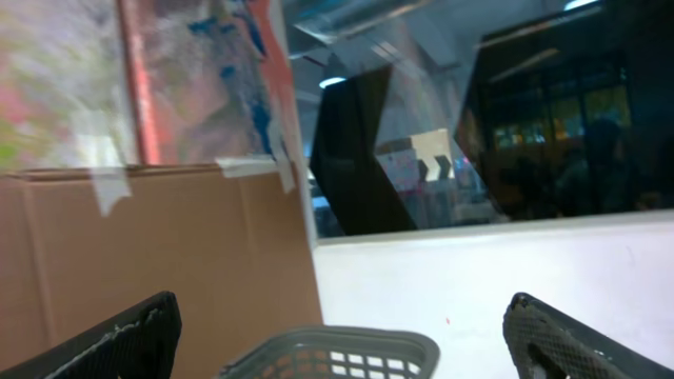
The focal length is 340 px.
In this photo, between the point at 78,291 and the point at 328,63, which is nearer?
the point at 78,291

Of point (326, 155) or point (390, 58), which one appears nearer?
point (390, 58)

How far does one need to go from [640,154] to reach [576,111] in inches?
5.42

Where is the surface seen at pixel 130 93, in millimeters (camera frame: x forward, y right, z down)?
(575, -355, -164)

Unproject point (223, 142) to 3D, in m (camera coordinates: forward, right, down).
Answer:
(0.737, -0.250, -0.102)

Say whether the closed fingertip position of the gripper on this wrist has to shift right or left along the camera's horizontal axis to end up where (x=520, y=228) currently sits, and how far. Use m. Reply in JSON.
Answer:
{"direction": "right", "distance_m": 0.387}

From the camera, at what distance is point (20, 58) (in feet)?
1.488

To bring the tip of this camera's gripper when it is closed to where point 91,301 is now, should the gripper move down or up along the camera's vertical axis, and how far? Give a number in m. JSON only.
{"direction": "down", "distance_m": 0.123}

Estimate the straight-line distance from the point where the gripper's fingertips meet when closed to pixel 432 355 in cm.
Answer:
41.8

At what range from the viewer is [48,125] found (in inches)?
18.44

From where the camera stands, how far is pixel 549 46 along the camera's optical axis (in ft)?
2.300

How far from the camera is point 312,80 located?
0.968 m

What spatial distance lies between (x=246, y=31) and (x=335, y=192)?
473 millimetres

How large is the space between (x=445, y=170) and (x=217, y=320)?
596 millimetres

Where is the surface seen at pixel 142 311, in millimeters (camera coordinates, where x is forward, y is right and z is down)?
(82, -47, 29)

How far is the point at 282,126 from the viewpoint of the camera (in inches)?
36.27

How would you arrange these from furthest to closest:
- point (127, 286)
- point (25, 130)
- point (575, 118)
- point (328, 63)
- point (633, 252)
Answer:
point (328, 63)
point (575, 118)
point (633, 252)
point (127, 286)
point (25, 130)

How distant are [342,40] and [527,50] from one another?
446 millimetres

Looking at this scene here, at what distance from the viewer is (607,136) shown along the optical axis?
2.188 feet

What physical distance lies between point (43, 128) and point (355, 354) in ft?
1.841

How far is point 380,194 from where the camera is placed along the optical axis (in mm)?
902

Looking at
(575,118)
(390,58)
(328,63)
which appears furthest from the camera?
(328,63)

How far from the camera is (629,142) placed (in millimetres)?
652

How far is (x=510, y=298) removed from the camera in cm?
72.9

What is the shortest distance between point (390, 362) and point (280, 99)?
69.3 centimetres

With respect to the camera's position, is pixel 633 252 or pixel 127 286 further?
pixel 633 252

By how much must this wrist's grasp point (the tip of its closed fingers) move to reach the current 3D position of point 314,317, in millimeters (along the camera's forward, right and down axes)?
(820, -67, 308)
